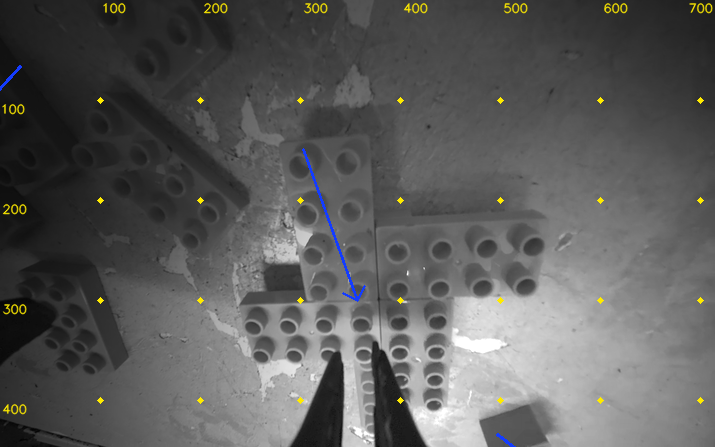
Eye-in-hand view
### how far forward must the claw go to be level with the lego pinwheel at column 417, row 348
17 mm

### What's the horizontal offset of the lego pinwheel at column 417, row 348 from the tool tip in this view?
Right 28 mm

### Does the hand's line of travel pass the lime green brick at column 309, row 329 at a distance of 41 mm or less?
Yes

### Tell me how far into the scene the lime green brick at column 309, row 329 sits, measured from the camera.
116 mm

